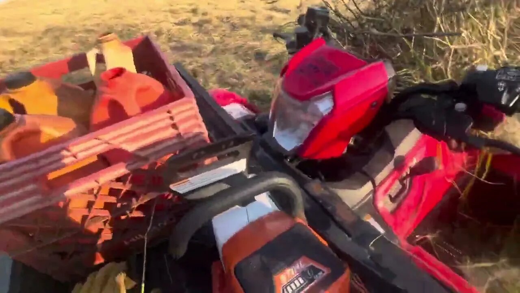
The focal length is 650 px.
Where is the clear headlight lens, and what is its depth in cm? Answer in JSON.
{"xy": [296, 116], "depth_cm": 149.4}
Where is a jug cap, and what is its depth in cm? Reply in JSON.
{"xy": [19, 79], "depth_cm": 135.7}
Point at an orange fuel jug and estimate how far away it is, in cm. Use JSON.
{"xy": [125, 96], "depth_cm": 131.4}
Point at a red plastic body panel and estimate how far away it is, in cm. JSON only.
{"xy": [345, 90], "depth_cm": 142.9}
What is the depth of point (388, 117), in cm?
151.4
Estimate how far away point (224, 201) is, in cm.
117.0
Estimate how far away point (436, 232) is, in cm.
180.1
